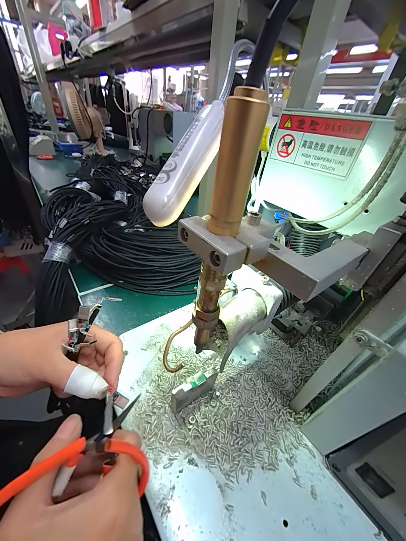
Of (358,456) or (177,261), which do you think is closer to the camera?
(358,456)

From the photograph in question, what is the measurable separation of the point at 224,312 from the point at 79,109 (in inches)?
65.79

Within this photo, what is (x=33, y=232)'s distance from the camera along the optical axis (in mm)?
925

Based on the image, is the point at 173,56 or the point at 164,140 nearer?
the point at 173,56

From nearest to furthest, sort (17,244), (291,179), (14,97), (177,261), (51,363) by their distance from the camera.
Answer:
(51,363) → (291,179) → (177,261) → (14,97) → (17,244)

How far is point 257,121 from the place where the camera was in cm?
8.7

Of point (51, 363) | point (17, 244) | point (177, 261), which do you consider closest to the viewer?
point (51, 363)

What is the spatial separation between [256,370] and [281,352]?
0.05m

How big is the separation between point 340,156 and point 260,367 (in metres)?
0.25

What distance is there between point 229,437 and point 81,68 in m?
2.89

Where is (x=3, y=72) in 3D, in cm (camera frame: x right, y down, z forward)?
(-66.4, -66.2, 68.8)

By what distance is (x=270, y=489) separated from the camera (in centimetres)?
17.8

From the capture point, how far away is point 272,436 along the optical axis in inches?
8.19

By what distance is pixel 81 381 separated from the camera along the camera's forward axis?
156 millimetres

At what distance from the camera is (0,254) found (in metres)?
1.63

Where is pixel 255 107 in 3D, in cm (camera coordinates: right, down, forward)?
(1.9, -6.0, 7.5)

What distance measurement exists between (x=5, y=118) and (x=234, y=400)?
1.14 meters

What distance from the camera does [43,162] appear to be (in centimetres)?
122.7

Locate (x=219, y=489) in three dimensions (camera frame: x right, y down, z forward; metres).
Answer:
(0.014, 0.185, 0.174)

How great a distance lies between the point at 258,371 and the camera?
26.2cm

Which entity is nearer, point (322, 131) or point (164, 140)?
point (322, 131)

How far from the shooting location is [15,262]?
1.53 metres

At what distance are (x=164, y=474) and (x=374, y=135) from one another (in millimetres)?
341
